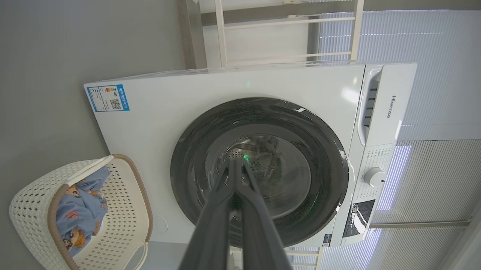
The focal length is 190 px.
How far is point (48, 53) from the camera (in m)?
0.390
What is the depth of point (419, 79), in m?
1.057
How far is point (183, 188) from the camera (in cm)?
50.6
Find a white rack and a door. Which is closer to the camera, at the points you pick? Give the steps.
White rack: at (291, 23), depth ≈ 89.1 cm
Door: at (323, 164), depth ≈ 45.3 cm
Compare the depths: 45.3 < 89.1
Closer to the camera: door
